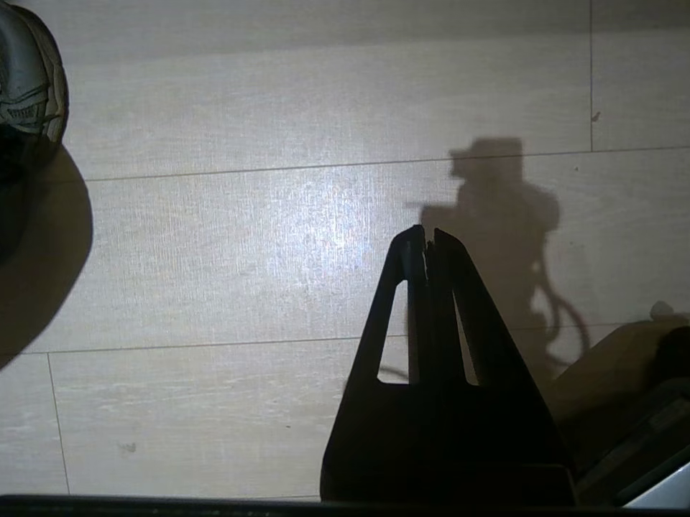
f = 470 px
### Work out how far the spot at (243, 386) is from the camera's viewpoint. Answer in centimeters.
57.6 cm

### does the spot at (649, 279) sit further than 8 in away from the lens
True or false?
true

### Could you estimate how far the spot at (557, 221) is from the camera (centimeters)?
51.7 cm

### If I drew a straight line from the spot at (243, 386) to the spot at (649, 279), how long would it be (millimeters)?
498 mm

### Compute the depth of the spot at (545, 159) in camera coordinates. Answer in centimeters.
51.0 cm

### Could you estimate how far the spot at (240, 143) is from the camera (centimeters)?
54.0 cm

